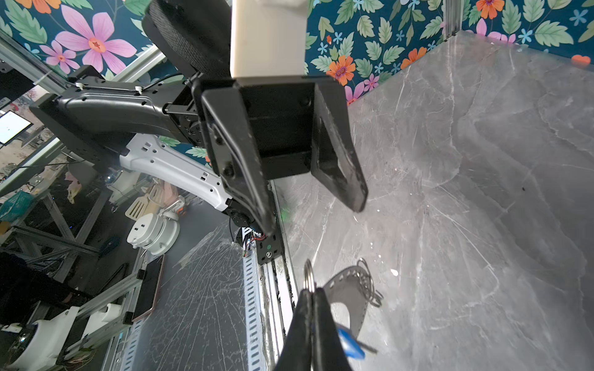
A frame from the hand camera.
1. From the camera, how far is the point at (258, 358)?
roughly 406 millimetres
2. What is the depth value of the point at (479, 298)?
roughly 291 millimetres
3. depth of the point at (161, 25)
roughly 174 millimetres
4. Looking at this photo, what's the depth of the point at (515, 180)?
roughly 338 millimetres
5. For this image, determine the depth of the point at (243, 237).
roughly 592 millimetres
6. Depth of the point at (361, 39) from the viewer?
roughly 627 millimetres
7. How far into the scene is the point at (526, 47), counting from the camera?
roughly 467 millimetres
